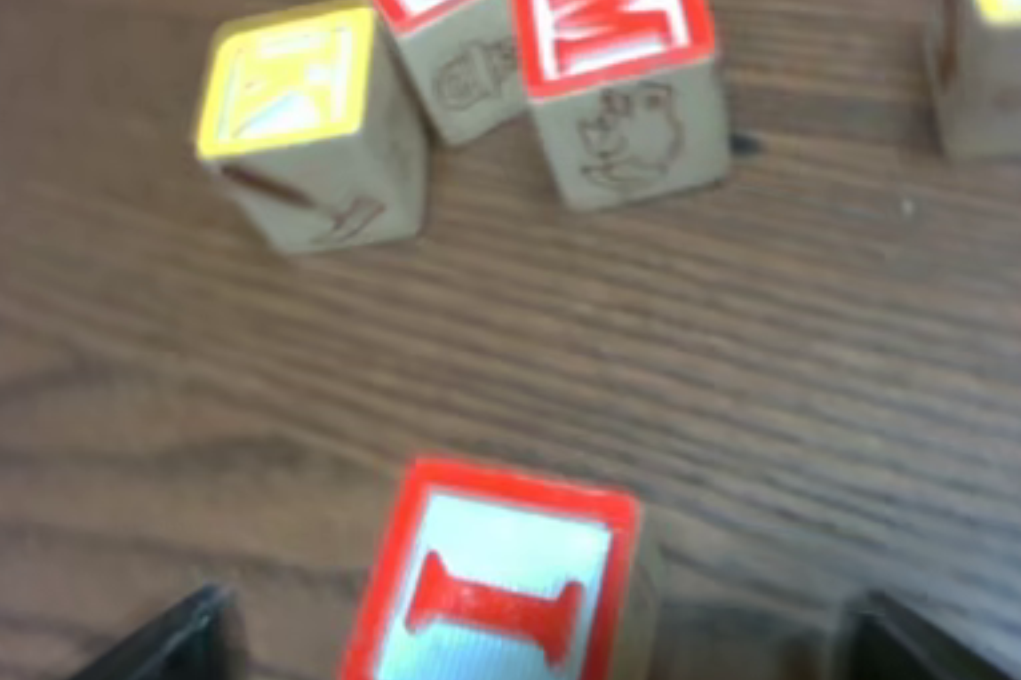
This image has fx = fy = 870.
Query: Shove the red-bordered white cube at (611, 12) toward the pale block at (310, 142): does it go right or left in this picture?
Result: left
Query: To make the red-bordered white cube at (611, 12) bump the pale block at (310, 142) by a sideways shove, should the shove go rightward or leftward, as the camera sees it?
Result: leftward
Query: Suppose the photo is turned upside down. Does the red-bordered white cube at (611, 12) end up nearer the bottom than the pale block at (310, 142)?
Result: yes
